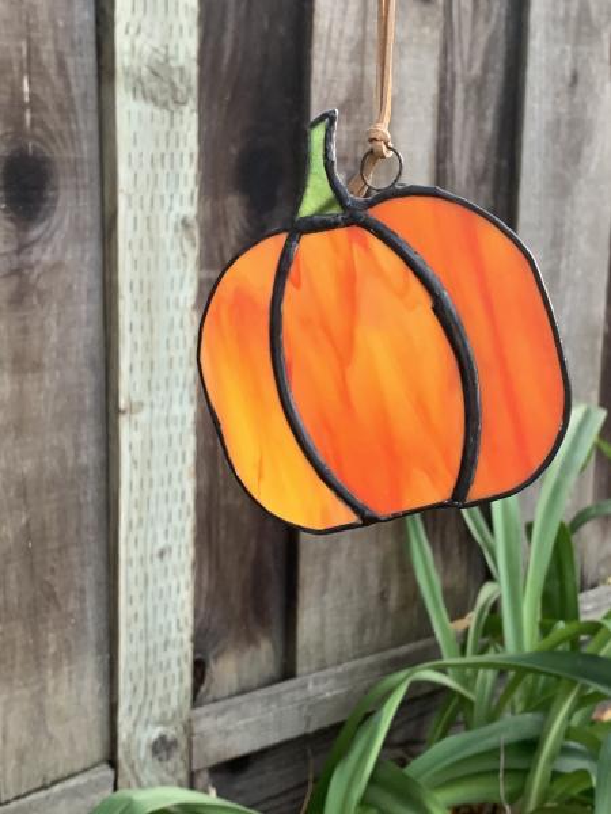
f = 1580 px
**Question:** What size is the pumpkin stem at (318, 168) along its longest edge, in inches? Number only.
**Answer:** 1.5

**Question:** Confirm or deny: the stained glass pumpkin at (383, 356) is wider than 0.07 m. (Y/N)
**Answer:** Y

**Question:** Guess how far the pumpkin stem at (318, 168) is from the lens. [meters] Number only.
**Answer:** 0.605

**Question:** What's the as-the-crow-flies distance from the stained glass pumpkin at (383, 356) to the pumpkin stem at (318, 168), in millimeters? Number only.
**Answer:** 77

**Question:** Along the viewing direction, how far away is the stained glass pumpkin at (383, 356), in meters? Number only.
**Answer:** 0.620

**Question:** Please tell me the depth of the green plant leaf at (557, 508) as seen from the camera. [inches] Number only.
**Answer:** 37.7

